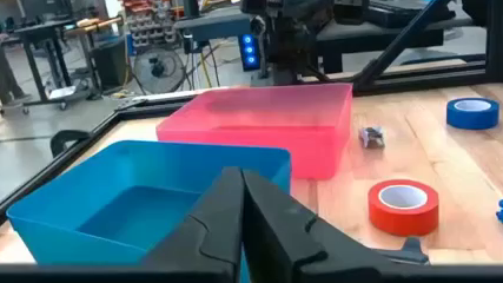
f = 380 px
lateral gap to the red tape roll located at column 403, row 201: 18.2 cm to the right.
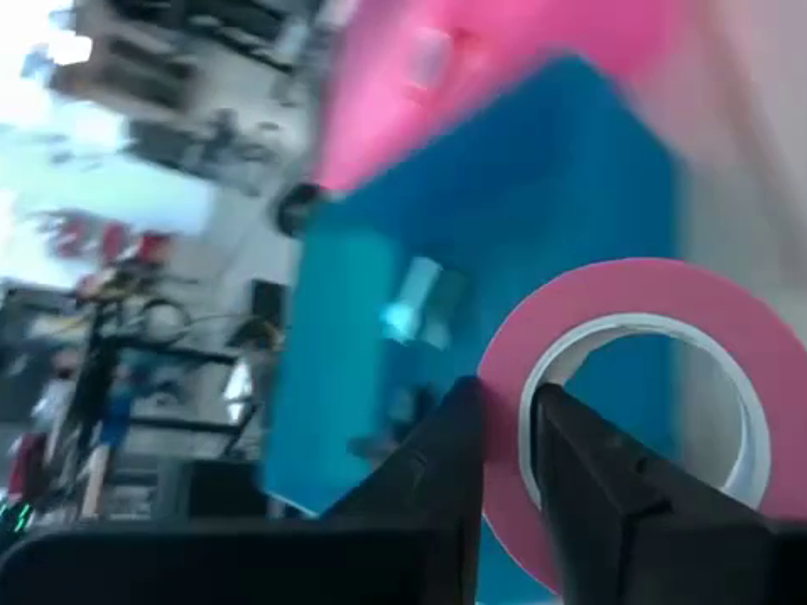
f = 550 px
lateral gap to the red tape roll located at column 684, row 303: 3.2 cm to the right.
